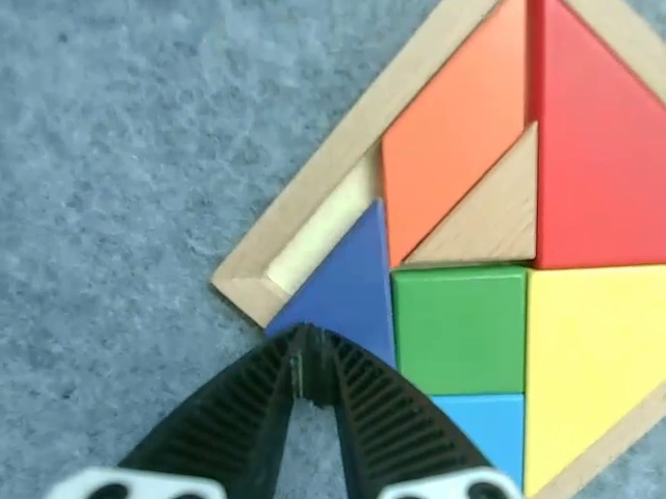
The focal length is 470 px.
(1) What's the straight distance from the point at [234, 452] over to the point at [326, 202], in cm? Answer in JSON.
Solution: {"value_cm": 6.8}
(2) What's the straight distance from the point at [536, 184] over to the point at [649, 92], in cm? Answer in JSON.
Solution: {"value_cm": 3.4}
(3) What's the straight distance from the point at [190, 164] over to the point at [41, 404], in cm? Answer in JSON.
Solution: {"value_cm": 8.9}
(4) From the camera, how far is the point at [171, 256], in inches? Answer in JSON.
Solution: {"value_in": 5.3}
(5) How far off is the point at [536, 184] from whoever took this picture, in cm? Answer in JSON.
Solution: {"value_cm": 11.9}
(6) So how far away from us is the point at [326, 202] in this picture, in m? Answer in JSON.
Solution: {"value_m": 0.127}
